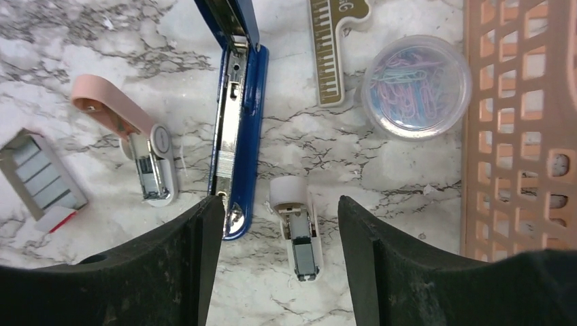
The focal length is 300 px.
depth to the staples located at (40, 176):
24.6 cm
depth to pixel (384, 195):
22.8 cm
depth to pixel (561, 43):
12.9 cm
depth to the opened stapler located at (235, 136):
20.4 cm
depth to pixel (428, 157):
22.1 cm
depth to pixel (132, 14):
22.8 cm
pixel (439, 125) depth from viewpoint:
17.0 cm
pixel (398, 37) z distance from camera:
21.3 cm
